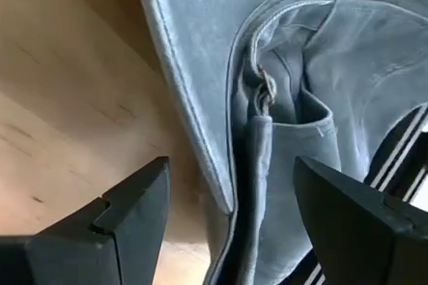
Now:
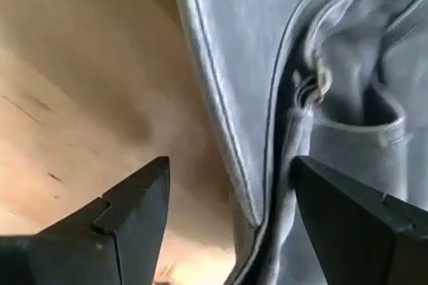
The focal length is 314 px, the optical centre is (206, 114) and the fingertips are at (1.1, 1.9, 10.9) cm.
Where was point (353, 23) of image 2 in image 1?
[279, 43]
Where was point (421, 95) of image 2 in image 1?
[339, 95]
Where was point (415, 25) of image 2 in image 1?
[326, 42]
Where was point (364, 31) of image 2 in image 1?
[289, 48]
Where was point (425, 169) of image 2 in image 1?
[351, 154]
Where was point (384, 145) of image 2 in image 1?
[321, 136]
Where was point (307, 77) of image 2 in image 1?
[258, 86]
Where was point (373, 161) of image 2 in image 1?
[315, 150]
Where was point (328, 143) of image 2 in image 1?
[281, 138]
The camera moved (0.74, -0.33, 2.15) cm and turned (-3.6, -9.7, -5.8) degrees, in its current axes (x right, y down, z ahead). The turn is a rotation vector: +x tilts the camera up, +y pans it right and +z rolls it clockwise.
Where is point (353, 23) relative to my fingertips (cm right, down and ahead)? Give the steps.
Same point in image 1: (279, 43)
Lens distortion: small
Without the rotation = (279, 43) rotated by (3.6, 9.7, 5.8) degrees = (348, 28)
Parallax in x = 348 - 353 = -5 px, too small to triangulate
Depth by eye ~ 11.2 cm
Right of the camera = (x - centre x) * depth / focal length = (353 - 206) * 11.2 / 314 = 5.2 cm
Down from the camera = (y - centre y) * depth / focal length = (23 - 114) * 11.2 / 314 = -3.2 cm
Offset = (right, down, depth) - fingertips = (5.2, -3.2, 11.2) - (1.1, 1.9, 10.9) = (4.1, -5.1, 0.3) cm
If I closed now, would that point be between the fingertips? no
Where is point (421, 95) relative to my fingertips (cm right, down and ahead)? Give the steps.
Same point in image 1: (339, 95)
Lens distortion: small, but there's too little parallax to triangulate reliably
Depth by eye ~ 13.4 cm
Right of the camera = (x - centre x) * depth / focal length = (421 - 206) * 13.4 / 314 = 9.2 cm
Down from the camera = (y - centre y) * depth / focal length = (95 - 114) * 13.4 / 314 = -0.8 cm
Offset = (right, down, depth) - fingertips = (9.2, -0.8, 13.4) - (1.1, 1.9, 10.9) = (8.1, -2.7, 2.5) cm
If I closed now, would that point be between the fingertips? no
